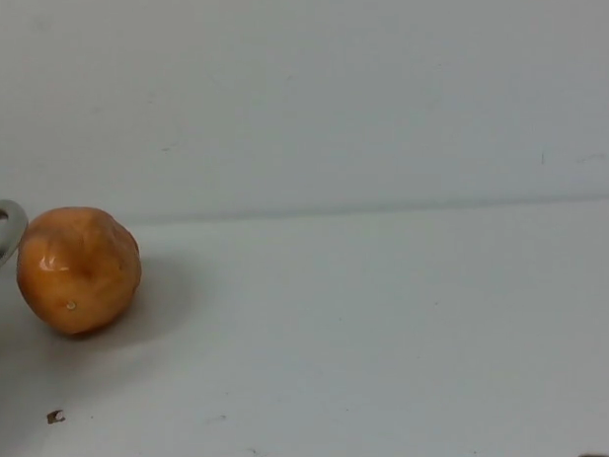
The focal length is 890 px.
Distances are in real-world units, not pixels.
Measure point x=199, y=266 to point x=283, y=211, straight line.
9.2 cm.
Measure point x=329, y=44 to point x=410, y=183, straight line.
10.8 cm.
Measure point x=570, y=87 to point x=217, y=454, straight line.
33.0 cm.
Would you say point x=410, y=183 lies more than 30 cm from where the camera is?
Yes.
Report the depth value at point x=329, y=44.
56.0 cm.
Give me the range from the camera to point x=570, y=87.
56.5 cm.
